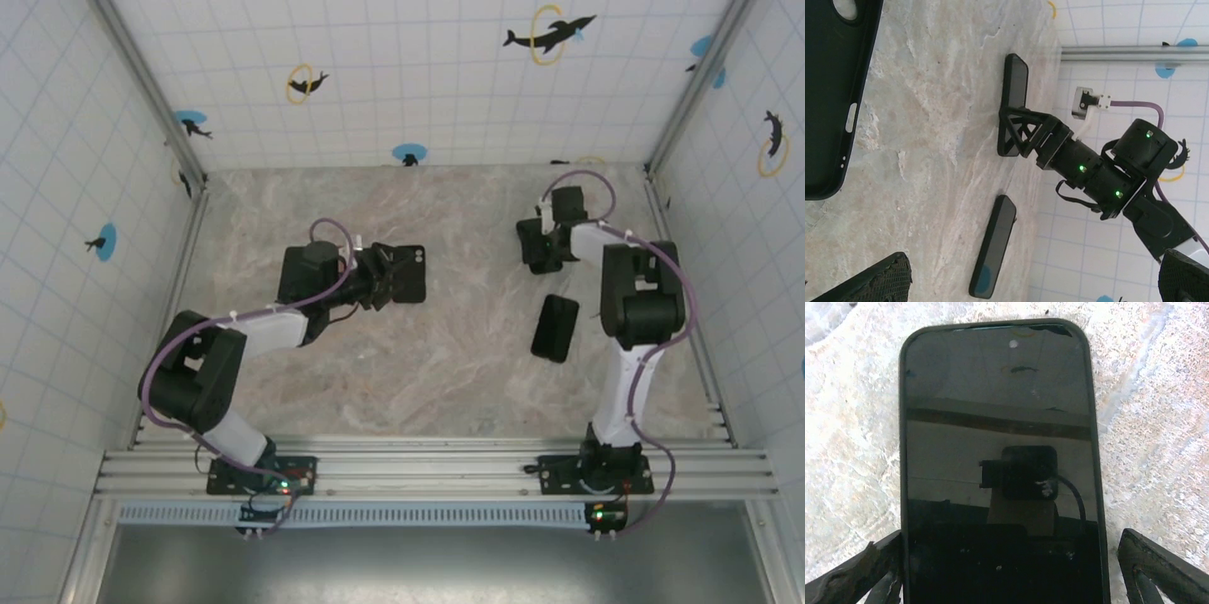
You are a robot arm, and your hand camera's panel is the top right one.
In gripper coordinates, how is the empty black rubbery phone case near 833,99 offset from the fingertips?
119 mm to the left, then 36 mm up, then 94 mm forward
